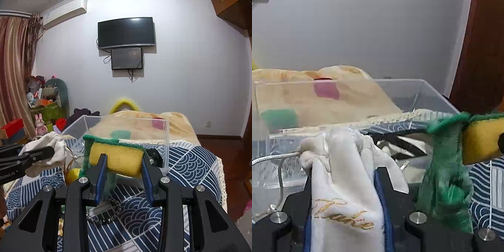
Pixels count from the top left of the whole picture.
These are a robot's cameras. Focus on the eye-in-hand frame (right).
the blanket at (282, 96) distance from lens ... 1 ft.
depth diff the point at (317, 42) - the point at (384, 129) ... 4 ft.
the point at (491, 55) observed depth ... 6 ft.
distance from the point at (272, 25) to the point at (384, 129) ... 4 ft.
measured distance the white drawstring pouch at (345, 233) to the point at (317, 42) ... 5 ft.
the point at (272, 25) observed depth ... 4 ft.
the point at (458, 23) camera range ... 7 ft.
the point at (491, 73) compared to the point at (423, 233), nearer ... The point at (423, 233).
